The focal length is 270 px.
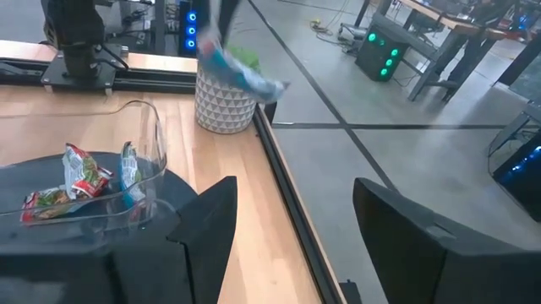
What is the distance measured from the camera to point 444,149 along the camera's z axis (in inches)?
98.89

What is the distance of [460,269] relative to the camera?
0.052 m

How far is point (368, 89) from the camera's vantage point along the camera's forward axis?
3.140m

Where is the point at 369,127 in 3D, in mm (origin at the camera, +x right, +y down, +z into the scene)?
(916, -219, 2506)

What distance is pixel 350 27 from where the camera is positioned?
4.317 metres

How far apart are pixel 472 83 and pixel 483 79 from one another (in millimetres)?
425

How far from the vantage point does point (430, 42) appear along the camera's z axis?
3.074 m

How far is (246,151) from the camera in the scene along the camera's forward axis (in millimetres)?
567

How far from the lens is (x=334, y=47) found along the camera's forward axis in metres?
3.970

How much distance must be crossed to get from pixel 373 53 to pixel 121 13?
110.69 inches

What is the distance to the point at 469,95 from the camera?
3721 millimetres

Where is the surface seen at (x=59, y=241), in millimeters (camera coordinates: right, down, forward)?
(-270, 116, 349)

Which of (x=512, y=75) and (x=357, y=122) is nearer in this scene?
(x=357, y=122)

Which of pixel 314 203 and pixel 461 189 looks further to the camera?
pixel 461 189

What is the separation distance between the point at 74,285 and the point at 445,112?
3.746m

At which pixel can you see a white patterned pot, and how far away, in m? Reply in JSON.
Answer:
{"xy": [225, 106], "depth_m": 0.537}

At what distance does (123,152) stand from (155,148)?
79 millimetres

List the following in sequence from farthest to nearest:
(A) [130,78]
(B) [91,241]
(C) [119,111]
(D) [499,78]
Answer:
(D) [499,78] → (A) [130,78] → (C) [119,111] → (B) [91,241]
